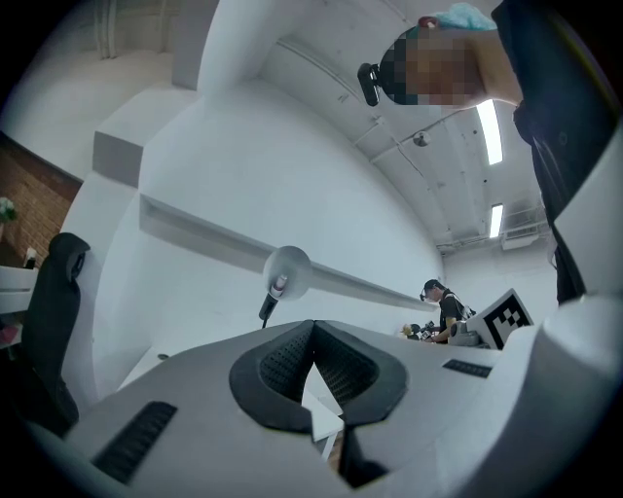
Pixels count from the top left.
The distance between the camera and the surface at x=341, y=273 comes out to 1.16 m.
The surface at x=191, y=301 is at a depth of 0.65 m.
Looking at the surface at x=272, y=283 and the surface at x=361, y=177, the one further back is the surface at x=361, y=177.
